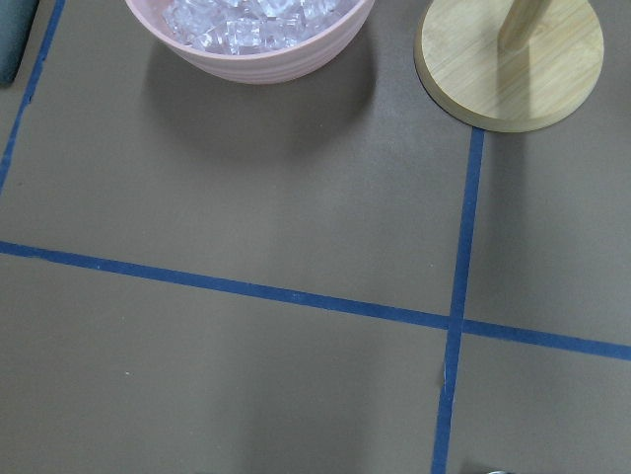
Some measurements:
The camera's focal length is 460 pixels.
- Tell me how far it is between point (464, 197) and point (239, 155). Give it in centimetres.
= 18.9
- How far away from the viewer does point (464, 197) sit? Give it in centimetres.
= 36.3
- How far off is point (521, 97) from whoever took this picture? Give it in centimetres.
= 36.8
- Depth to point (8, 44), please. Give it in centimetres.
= 41.0
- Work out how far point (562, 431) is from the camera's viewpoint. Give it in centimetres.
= 32.3
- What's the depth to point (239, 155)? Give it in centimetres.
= 38.7
